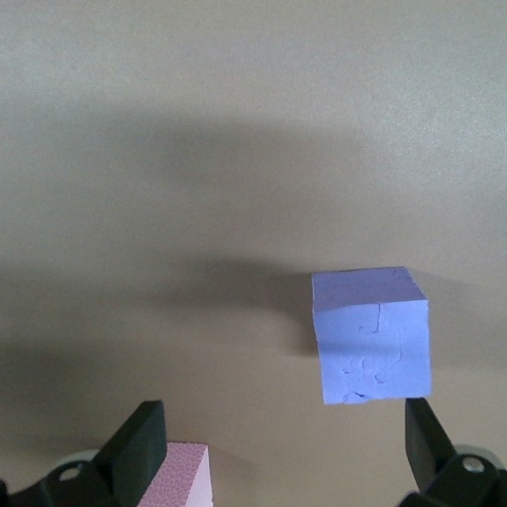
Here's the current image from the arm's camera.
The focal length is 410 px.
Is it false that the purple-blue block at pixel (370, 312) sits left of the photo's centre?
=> yes
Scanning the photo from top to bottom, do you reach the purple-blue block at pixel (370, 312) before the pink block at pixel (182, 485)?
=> yes
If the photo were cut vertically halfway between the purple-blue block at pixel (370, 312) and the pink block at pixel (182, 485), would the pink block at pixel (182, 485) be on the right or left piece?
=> left
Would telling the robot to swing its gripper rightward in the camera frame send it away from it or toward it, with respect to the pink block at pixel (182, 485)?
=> away from it
